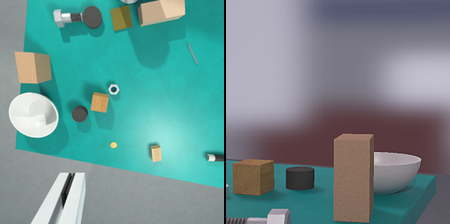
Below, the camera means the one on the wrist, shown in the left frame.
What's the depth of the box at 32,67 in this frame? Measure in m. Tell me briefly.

It's roughly 0.311 meters from the lens.

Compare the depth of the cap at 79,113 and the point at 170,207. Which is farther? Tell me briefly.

That's the point at 170,207.

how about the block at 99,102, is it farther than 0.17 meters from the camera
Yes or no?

Yes.

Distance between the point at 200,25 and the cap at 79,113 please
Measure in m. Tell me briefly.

Somewhere around 0.384 meters.

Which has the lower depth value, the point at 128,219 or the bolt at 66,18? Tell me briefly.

The bolt at 66,18 is nearer the lens.

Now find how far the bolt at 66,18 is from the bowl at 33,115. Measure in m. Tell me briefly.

It's about 0.265 meters.

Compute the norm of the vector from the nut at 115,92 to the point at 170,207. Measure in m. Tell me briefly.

Best guess: 1.769 meters.

